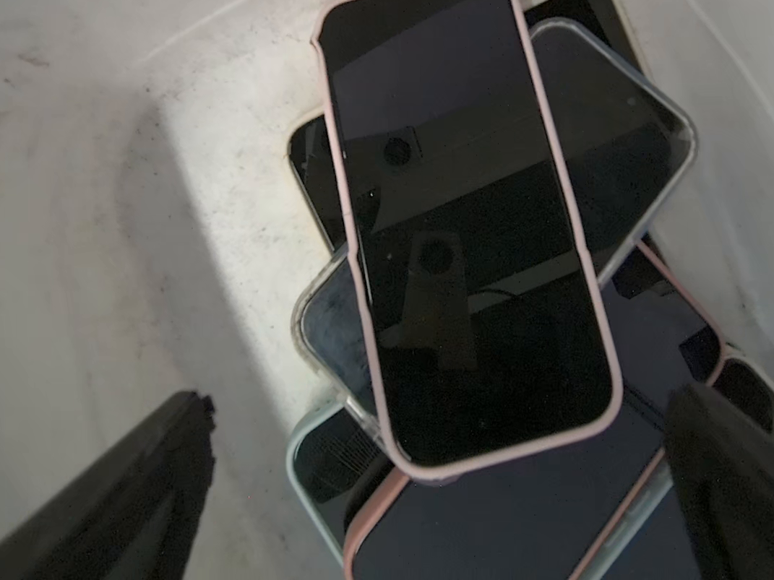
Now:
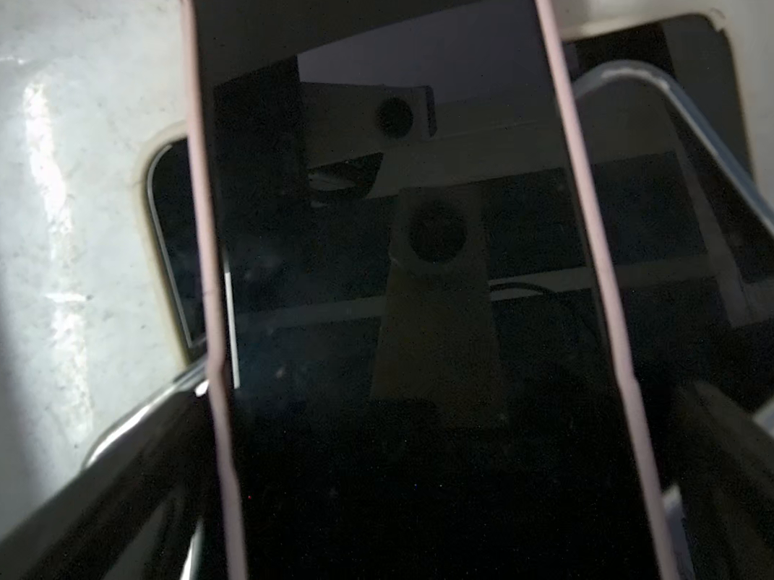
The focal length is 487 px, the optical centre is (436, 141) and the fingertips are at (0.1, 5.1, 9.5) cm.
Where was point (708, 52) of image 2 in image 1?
[599, 2]
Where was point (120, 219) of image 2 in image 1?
[273, 176]
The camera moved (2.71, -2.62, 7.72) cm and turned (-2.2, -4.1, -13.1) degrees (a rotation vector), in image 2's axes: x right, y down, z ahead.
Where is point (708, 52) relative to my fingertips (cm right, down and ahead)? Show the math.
Match in image 1: (599, 2)
Lens distortion: small, but non-square pixels can throw off triangulation
Depth ~ 13.5 cm
Right of the camera ~ 7.6 cm
Down from the camera ~ -2.3 cm
From the fingertips = (right, down, depth) - fingertips = (7.6, -2.3, 13.5) - (0.1, 5.1, 9.5) = (7.5, -7.4, 4.0) cm
Would the fingertips close on that exact spot? no
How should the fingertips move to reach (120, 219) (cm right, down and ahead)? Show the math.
Match in image 1: (273, 176)
Lens distortion: small
Without the rotation = (273, 176) rotated by (2.2, 4.1, 13.1) degrees = (309, 124)
Shift in x = 309 - 120 = 189 px
Pixels from centre = 309 - 436 = -127 px
Depth = (focal length * move right - pixels from centre * move ahead) / shift = (487 * 2.71 - (-127) * 7.72) / 189 = (1319.77 - (-980.44)) / 189 = 2300.21 / 189 = 12.2 cm
Right of the camera ~ -7.9 cm
Down from the camera ~ 1.8 cm
From the fingertips = (right, down, depth) - fingertips = (-7.9, 1.8, 12.2) - (0.1, 5.1, 9.5) = (-8.0, -3.3, 2.7) cm
Would the fingertips close on that exact spot? no
